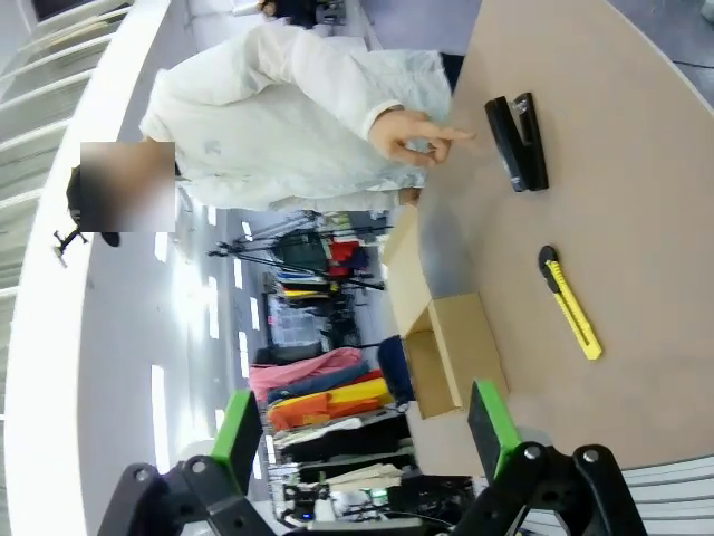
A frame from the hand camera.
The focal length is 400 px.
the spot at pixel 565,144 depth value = 38.4 cm.
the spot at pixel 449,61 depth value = 81.5 cm.
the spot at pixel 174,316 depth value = 414.4 cm.
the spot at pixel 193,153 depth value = 80.6 cm.
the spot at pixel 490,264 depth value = 60.2 cm.
